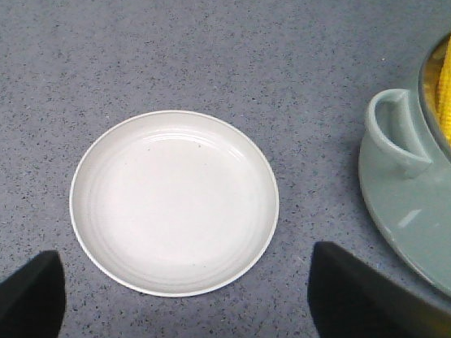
Q1. Could you tell me how far to the left or right the white plate is from the fingers?
A1. 0.007 m left

Q2. Estimate depth: the white plate.
A2. 0.397 m

